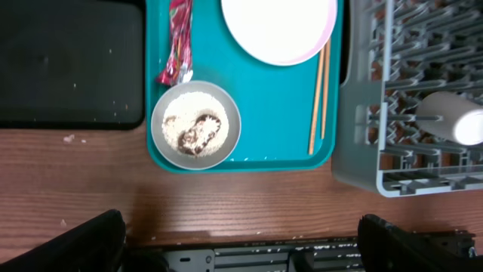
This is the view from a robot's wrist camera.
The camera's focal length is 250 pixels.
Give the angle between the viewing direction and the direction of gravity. Roughly 14 deg.
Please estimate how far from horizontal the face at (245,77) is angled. Roughly 0 deg.
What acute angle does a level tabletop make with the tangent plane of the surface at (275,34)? Roughly 3 deg.
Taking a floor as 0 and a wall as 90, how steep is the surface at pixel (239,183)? Roughly 0 deg.
